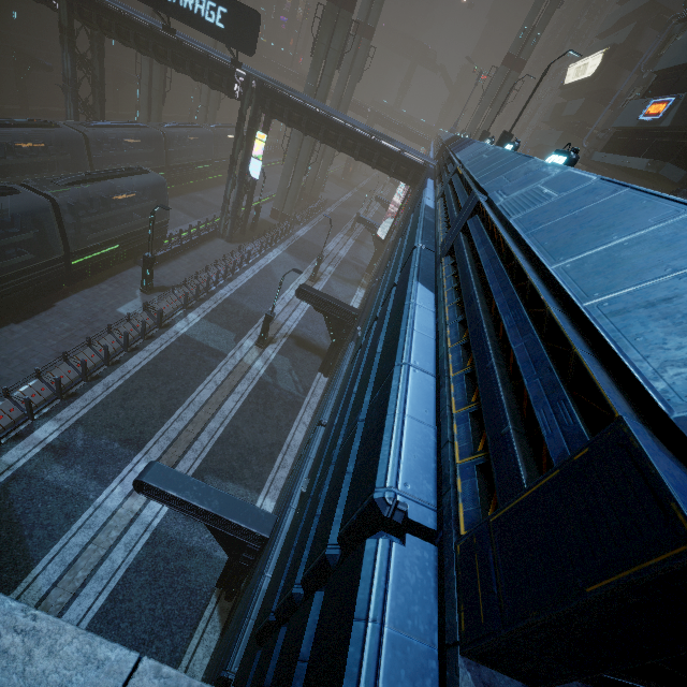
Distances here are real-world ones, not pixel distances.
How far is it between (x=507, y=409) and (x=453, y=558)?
908mm

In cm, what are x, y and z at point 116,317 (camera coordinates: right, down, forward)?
(-1218, -141, 1842)

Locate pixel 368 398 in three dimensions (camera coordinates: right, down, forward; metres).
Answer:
(0.32, 0.71, 4.41)

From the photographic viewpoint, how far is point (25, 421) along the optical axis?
1280 centimetres

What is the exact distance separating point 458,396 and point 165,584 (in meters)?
12.6

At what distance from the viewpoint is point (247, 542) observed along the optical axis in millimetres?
8727

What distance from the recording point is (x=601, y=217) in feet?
9.16

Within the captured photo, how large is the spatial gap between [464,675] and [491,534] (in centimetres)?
58

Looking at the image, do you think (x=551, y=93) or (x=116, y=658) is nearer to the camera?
(x=116, y=658)

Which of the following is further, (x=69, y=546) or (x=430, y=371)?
(x=69, y=546)

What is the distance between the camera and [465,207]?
6188mm

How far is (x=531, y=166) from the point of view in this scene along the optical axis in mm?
5766

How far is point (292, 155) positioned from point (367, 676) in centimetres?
3794

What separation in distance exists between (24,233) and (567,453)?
71.3ft

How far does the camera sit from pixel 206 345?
763 inches

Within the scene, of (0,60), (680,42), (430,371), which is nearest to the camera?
(430,371)

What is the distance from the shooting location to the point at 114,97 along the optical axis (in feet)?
143

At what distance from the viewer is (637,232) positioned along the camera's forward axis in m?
2.34

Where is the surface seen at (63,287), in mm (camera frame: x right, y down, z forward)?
(-16129, -3250, 19812)

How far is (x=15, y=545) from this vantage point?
1023cm

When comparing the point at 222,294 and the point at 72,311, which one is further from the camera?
the point at 222,294

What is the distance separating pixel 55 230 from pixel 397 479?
21.0 m

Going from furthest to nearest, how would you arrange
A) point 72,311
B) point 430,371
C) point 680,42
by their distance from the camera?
point 680,42
point 72,311
point 430,371
